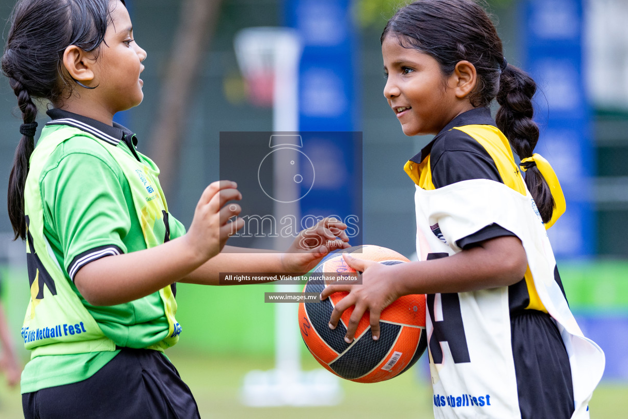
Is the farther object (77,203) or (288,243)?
(288,243)

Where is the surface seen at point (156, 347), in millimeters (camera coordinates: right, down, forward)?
(-403, 353, 4400)

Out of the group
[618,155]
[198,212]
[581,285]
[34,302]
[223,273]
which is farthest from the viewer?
[618,155]

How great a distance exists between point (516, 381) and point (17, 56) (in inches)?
60.9

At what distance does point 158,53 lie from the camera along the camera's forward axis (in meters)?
33.4

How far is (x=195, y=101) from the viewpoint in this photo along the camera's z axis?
32.6m

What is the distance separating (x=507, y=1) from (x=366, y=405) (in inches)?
426

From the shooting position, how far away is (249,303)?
26889 millimetres

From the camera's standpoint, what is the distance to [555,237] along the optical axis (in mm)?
26191

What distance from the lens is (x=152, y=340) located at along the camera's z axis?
167 inches

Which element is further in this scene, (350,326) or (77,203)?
(350,326)

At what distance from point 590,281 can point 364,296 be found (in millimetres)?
18985

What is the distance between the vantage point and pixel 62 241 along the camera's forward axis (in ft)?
13.0

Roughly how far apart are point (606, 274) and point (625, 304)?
528 millimetres

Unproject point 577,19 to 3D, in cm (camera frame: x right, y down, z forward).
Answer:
(406, -293, 2671)

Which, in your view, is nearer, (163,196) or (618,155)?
(163,196)

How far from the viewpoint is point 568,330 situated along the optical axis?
4.65m

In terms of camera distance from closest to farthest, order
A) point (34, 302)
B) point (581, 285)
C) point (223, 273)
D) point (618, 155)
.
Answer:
point (34, 302) → point (223, 273) → point (581, 285) → point (618, 155)

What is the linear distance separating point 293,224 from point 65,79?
1.15 m

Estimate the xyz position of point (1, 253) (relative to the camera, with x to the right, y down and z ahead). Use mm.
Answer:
(-5363, 754, 29568)

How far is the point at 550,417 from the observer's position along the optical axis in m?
4.50

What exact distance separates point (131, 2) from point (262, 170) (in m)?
27.5

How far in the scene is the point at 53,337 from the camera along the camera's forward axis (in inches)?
163
